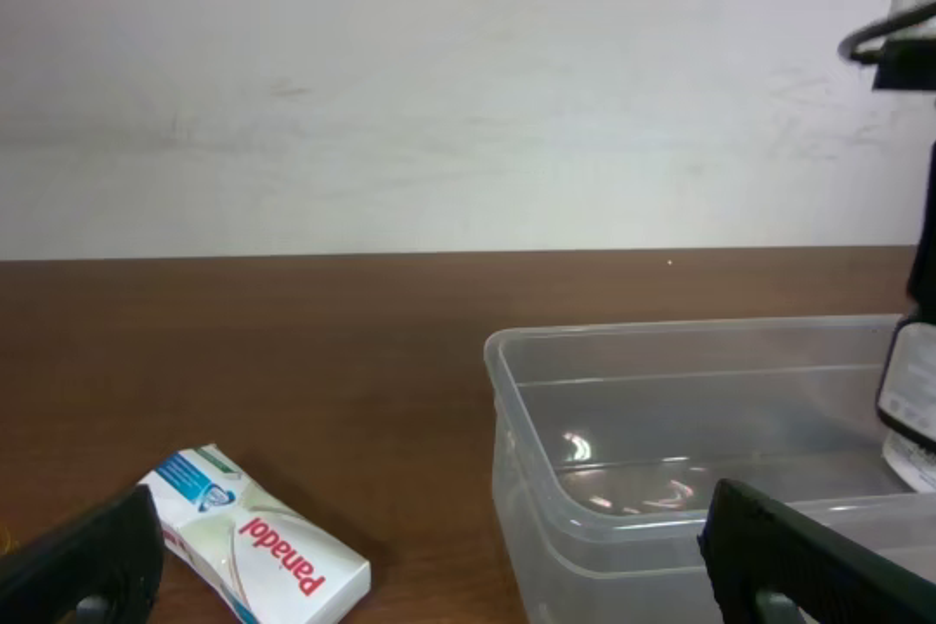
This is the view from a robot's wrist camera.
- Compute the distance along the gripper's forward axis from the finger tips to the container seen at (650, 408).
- 19.9 centimetres
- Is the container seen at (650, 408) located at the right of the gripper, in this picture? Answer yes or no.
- Yes
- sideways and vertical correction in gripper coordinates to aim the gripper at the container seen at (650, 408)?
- 12.4 centimetres right, then 12.1 centimetres down
